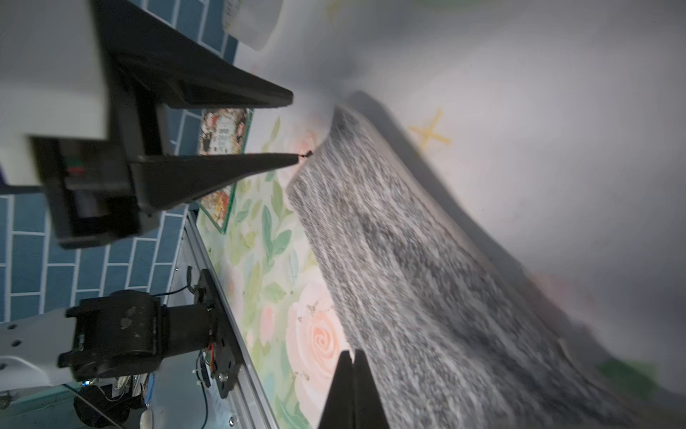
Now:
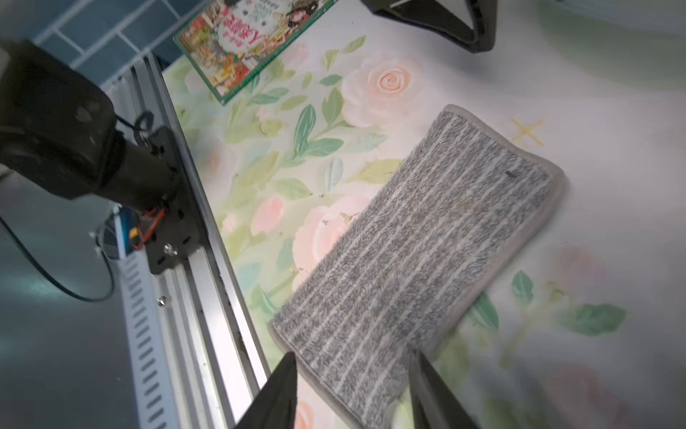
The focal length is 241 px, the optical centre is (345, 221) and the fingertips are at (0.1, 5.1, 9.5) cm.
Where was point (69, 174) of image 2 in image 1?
[138, 361]
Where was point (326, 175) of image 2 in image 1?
[289, 270]
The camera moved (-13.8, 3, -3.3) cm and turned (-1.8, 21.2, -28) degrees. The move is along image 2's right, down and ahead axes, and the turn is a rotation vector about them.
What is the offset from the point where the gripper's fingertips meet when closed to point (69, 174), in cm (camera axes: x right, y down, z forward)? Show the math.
Same point in image 1: (138, 361)
Lens distortion: small
Without the rotation = (138, 361) rotated by (1.8, -21.2, 28) degrees = (-187, 224)
Shift in x = -187 - 69 = -256 px
Pixels from centre = -187 - 345 = -532 px
Depth = (focal length * move right - pixels from centre * move ahead) / shift = (241 * (-13.8) - (-532) * (-3.3)) / (-256) = (-3325.8 - 1755.6) / (-256) = -5081.4 / (-256) = 19.8 cm
Right of the camera: about -22.8 cm
Down from the camera: about -3.7 cm
From the fingertips = (right, down, depth) - fingertips = (-22.8, -3.7, 19.8) - (0.1, 5.1, 9.5) = (-22.9, -8.8, 10.3) cm
Between the fingers? no
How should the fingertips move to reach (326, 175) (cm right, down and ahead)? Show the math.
Same point in image 1: (289, 270)
Lens distortion: small
Without the rotation = (289, 270) rotated by (1.8, -21.2, 28) degrees = (166, 209)
Shift in x = 166 - 326 = -160 px
Pixels from centre = 166 - 345 = -179 px
Depth = (focal length * move right - pixels from centre * move ahead) / shift = (241 * (-13.8) - (-179) * (-3.3)) / (-160) = (-3325.8 - 590.7) / (-160) = -3916.5 / (-160) = 24.5 cm
Right of the camera: about -1.9 cm
Down from the camera: about -4.3 cm
From the fingertips = (right, down, depth) - fingertips = (-1.9, -4.3, 24.5) - (0.1, 5.1, 9.5) = (-2.0, -9.4, 15.0) cm
Between the fingers? no
